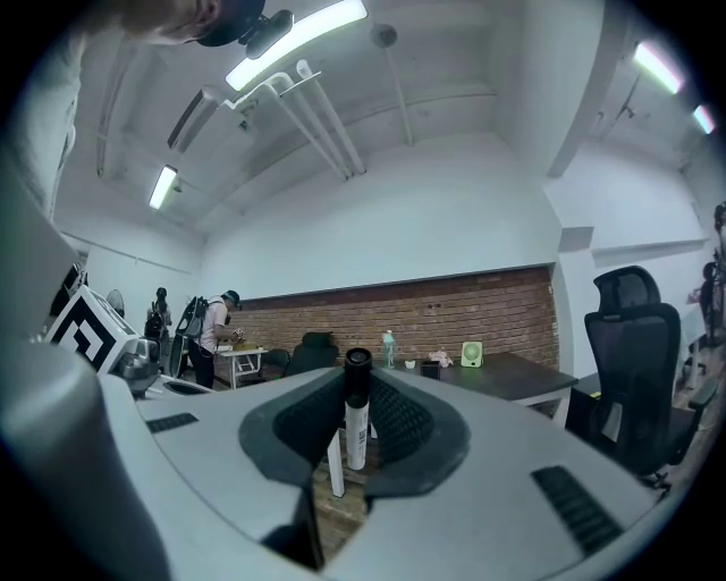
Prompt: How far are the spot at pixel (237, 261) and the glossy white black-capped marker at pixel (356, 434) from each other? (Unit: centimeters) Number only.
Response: 318.4

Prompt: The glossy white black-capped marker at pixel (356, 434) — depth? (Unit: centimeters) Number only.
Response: 10.5

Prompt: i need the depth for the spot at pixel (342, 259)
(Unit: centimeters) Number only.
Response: 168.6

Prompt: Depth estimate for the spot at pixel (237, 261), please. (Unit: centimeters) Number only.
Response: 247.7

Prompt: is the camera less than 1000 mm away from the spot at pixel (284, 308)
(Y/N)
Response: N.

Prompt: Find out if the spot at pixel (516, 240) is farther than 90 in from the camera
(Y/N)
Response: N.

